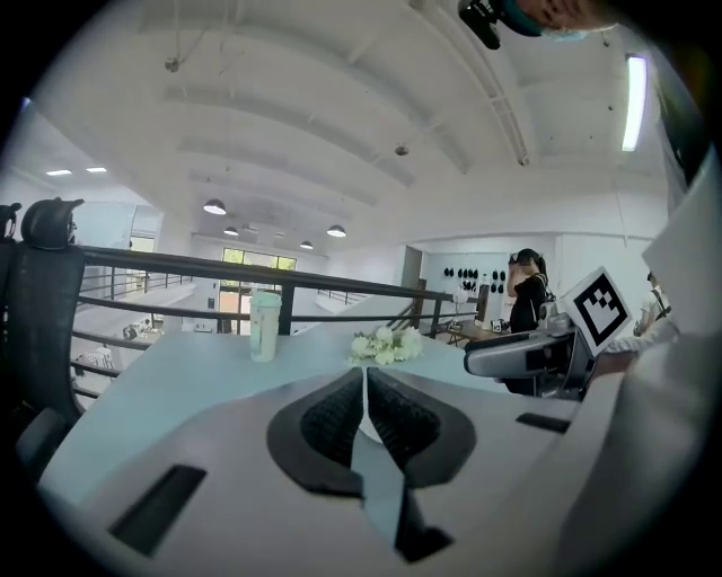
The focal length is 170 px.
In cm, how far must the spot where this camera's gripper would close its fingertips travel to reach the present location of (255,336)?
39.6

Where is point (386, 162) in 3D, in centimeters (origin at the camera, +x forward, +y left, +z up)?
(328.6, -54.5, 277.4)

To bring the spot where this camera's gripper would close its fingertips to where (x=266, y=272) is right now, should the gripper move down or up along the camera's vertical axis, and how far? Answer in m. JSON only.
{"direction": "up", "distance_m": 0.119}

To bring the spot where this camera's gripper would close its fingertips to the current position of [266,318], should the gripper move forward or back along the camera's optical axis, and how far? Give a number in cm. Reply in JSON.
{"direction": "forward", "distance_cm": 29.4}

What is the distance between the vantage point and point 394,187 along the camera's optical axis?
13.440 ft

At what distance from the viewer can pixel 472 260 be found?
442.9 centimetres

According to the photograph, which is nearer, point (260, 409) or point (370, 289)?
point (260, 409)

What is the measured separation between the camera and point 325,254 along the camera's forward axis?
6692 millimetres

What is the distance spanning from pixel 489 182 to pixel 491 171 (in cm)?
24.4

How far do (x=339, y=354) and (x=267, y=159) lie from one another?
4.575 m

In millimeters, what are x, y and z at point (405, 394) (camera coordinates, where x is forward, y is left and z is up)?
(70, -20, -50)

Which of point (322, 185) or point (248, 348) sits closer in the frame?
point (248, 348)

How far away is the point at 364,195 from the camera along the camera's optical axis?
4.546m

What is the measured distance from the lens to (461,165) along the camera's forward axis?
2.722 m

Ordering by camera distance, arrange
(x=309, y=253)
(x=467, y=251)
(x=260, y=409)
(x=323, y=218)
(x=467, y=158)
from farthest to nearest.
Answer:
(x=309, y=253) → (x=323, y=218) → (x=467, y=251) → (x=467, y=158) → (x=260, y=409)

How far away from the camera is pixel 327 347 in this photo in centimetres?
60.7

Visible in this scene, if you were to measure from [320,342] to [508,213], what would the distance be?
3.508 metres

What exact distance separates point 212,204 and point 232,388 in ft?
13.806

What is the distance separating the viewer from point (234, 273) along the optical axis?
622 mm

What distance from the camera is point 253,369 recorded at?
14.52 inches

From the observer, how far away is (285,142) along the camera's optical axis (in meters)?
2.700

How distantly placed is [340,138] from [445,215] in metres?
2.682

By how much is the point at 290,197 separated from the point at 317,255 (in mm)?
2642

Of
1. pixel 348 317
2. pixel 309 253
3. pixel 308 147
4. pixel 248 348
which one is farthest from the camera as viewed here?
pixel 309 253

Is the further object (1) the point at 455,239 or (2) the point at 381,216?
(2) the point at 381,216

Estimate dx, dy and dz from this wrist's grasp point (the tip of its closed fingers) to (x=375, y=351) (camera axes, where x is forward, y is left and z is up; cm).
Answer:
(42.6, -3.5, -15.7)

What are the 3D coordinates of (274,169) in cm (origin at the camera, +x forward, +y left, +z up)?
(336.0, 209.9, 283.4)
